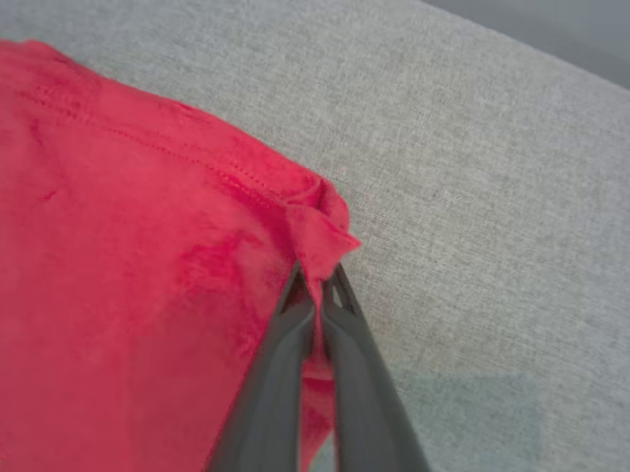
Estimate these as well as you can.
Seen from the camera, the surface at (135,407) lies at a depth of 10.8 cm.
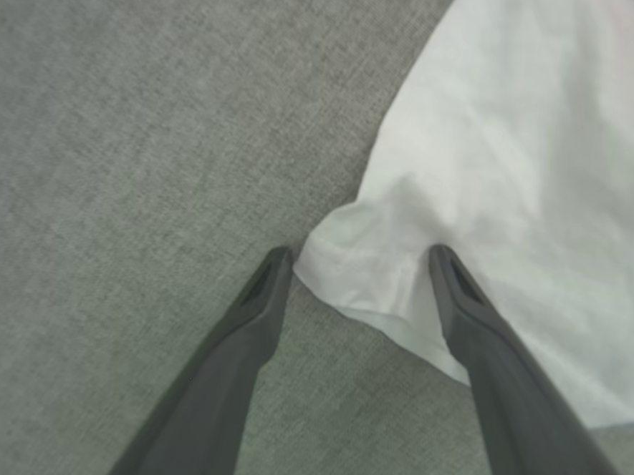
Seen from the camera, the surface at (405,416) lies at a depth of 10.6 cm.
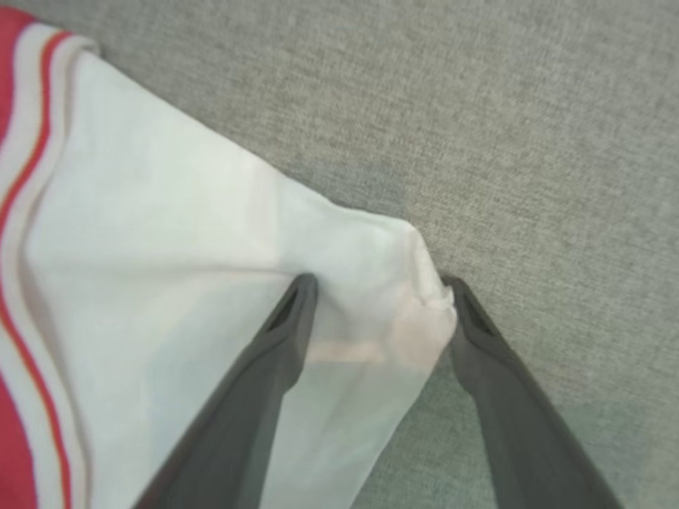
Seen from the camera, the surface at (617,124) lies at a depth of 8.6 cm.
